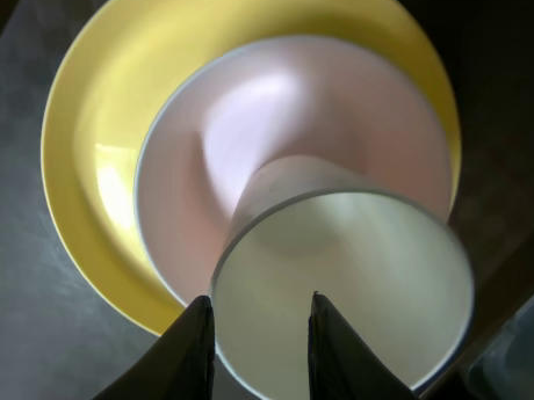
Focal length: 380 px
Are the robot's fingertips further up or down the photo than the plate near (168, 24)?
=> down
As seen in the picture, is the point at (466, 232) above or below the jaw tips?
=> above
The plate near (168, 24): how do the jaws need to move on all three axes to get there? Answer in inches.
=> 1.5 in to the left, 2.7 in up, 4.0 in forward
